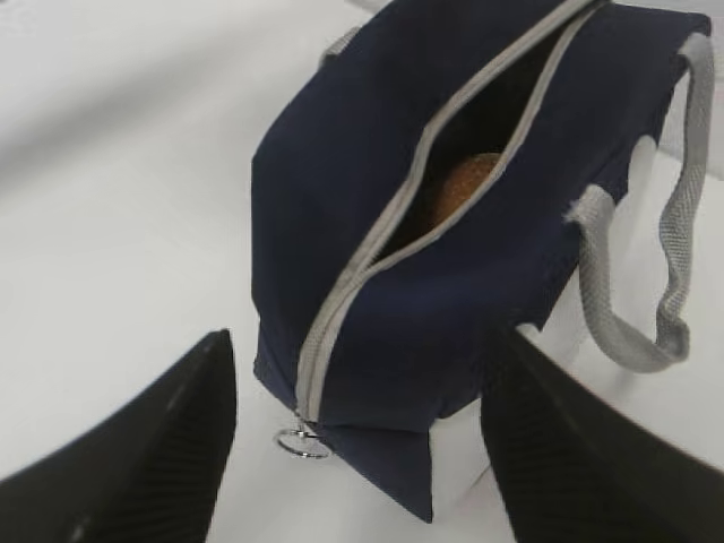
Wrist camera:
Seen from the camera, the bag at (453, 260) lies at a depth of 17.7 cm.
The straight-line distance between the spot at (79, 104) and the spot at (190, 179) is 15.1 cm.
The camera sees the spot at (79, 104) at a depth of 50.9 cm.
